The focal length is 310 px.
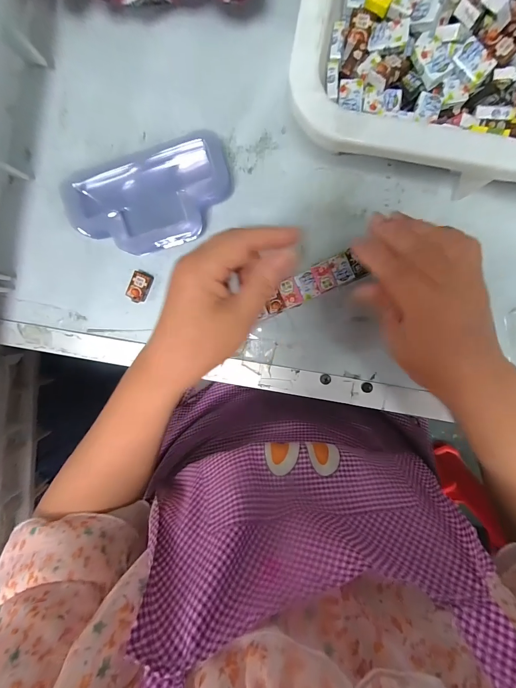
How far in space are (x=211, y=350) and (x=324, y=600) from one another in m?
0.153

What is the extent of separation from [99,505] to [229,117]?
34.6 cm

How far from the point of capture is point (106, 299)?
298 millimetres

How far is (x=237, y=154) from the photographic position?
277 millimetres

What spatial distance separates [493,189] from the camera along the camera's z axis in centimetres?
25.8

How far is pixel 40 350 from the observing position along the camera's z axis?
0.984 ft

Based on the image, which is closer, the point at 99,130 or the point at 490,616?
the point at 490,616

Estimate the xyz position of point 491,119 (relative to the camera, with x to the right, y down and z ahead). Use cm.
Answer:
(16.2, -15.6, 21.2)

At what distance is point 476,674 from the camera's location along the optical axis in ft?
0.478

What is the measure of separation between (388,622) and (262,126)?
36.5 centimetres

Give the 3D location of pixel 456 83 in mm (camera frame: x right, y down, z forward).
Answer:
(138, -180, 212)

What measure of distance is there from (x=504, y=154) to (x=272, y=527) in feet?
0.923

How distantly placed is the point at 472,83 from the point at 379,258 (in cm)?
13.0

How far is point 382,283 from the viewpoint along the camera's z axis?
0.214 meters

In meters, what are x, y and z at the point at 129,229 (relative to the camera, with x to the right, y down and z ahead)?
(-0.111, -0.099, 0.264)

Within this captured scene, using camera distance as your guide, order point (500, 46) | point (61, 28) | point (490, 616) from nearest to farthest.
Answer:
point (490, 616)
point (500, 46)
point (61, 28)

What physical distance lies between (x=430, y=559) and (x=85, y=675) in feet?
0.594

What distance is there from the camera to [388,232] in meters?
0.221

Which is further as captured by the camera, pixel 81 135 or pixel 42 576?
pixel 81 135

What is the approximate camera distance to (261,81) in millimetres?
269

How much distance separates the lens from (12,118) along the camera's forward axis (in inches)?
11.02

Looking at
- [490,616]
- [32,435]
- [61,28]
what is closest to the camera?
[490,616]
